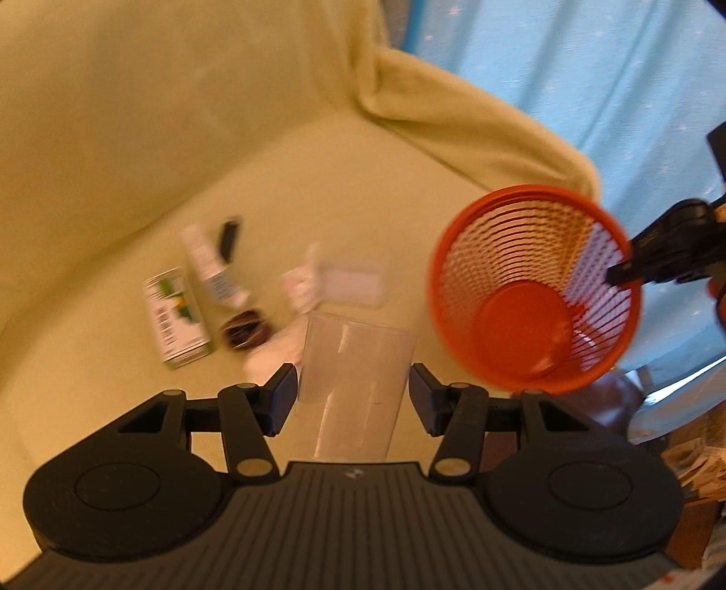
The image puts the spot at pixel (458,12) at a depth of 49.7 centimetres.
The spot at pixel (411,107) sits 59.4 centimetres from the camera.
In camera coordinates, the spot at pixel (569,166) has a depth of 48.4 centimetres.
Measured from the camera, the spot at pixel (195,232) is 38.7 centimetres away.
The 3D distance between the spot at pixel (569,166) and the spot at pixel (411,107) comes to 32.2 centimetres.
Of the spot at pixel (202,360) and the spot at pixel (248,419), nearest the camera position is the spot at pixel (248,419).
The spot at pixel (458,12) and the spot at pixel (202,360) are 76.8 centimetres apart.
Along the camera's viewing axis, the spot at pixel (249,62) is 38.5 centimetres out.
